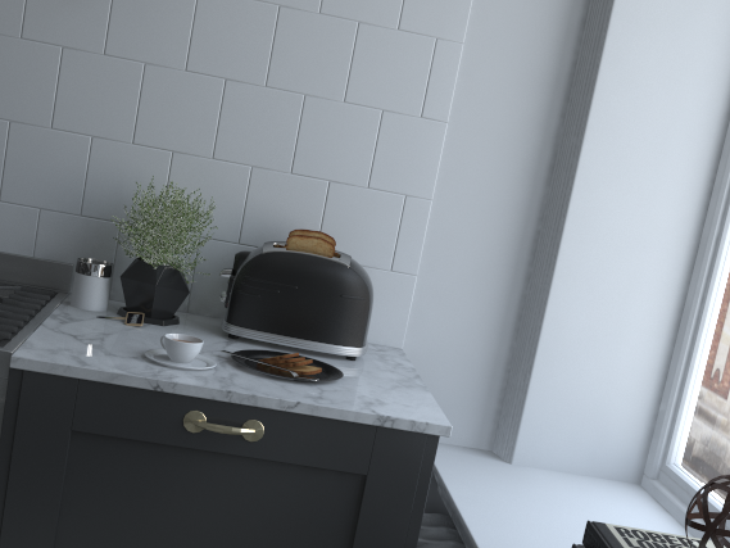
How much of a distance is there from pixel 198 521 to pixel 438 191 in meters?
0.94

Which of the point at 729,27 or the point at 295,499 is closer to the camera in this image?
the point at 295,499

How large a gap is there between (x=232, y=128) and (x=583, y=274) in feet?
2.63

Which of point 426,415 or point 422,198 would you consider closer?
point 426,415

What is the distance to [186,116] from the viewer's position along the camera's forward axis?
2388 millimetres

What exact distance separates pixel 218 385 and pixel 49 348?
0.29 metres

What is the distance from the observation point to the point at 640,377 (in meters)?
2.48

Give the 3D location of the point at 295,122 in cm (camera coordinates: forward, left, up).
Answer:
(241, 15, 32)

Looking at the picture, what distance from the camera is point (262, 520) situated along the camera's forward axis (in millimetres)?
1899

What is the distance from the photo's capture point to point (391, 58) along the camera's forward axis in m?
2.41

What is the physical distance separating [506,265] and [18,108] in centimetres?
108

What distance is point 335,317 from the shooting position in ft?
7.34

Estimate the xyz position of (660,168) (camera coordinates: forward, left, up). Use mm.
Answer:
(2417, -623, 221)

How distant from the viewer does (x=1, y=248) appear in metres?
2.39

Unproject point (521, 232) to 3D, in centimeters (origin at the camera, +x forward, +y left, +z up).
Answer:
(250, -34, 9)

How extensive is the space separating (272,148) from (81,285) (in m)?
0.49

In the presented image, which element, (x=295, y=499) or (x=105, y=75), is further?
(x=105, y=75)

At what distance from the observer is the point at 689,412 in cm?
243

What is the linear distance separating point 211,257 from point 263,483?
69 cm

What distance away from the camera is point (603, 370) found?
2.47 m

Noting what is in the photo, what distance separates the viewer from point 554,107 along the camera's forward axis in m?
2.47
